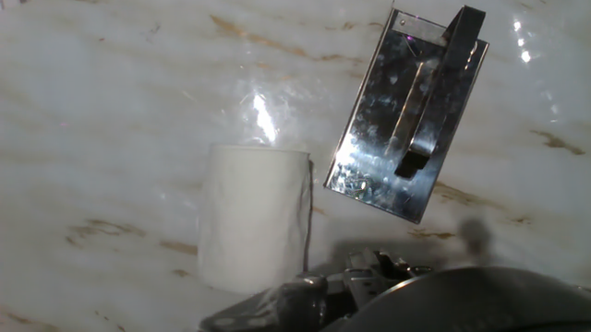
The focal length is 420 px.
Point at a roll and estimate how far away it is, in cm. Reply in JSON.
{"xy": [253, 225], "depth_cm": 31.2}
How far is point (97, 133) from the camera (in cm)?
39.6
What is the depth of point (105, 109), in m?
0.396
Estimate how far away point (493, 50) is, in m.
0.402
